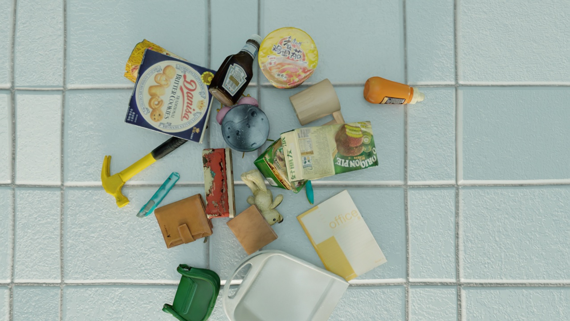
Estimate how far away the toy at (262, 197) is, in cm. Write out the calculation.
Edge pixels: (240, 176), (283, 219)
Physical size ~ 14.7 cm
Size in the image = sqrt((283 - 240)**2 + (219 - 176)**2) = 61 px
Focal length ~ 410 px
Distance = focal length * physical size / size in the image = 410 * 14.7 / 61 = 98.8 cm
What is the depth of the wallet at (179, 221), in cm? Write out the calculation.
Edge pixels: (160, 230), (206, 214)
Physical size ~ 11.9 cm
Size in the image = sqrt((206 - 160)**2 + (230 - 214)**2) = 49 px
Distance = focal length * physical size / size in the image = 410 * 11.9 / 49 = 99.6 cm
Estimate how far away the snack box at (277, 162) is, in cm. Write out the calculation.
Edge pixels: (268, 146), (297, 192)
Physical size ~ 12.9 cm
Size in the image = sqrt((297 - 268)**2 + (192 - 146)**2) = 54 px
Distance = focal length * physical size / size in the image = 410 * 12.9 / 54 = 97.9 cm
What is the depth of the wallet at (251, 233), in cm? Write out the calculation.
Edge pixels: (240, 213), (263, 246)
Physical size ~ 10.0 cm
Size in the image = sqrt((263 - 240)**2 + (246 - 213)**2) = 40 px
Distance = focal length * physical size / size in the image = 410 * 10.0 / 40 = 102.5 cm
